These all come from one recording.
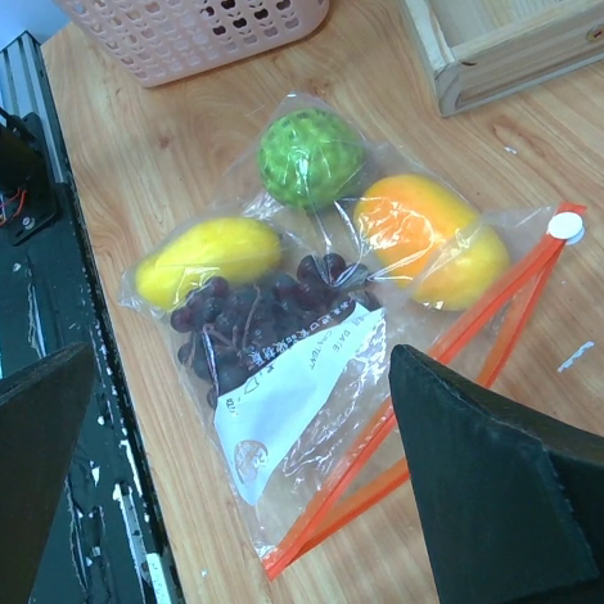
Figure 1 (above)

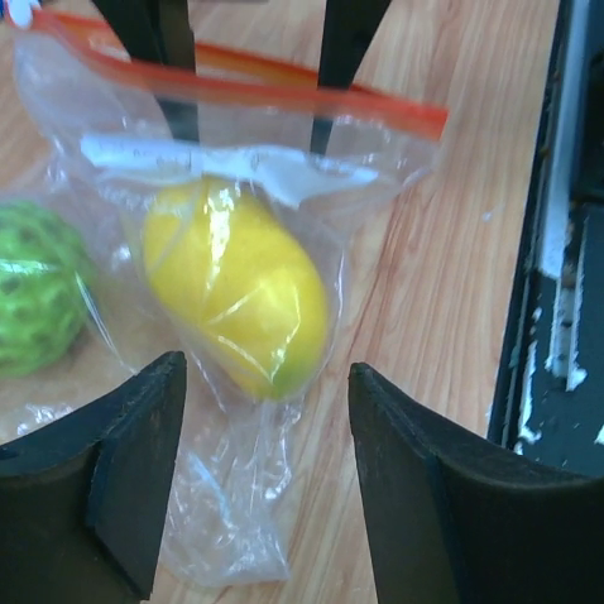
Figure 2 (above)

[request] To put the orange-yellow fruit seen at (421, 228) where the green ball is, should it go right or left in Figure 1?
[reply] Left.
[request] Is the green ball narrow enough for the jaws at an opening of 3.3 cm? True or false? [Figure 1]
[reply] False.
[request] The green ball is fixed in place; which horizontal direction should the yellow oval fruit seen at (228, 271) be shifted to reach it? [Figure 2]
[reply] Left.
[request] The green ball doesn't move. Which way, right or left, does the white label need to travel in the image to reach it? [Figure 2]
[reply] Left.
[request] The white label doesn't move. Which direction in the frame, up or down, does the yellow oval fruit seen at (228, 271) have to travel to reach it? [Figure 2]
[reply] Up.
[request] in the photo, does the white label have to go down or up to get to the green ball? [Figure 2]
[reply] Down.
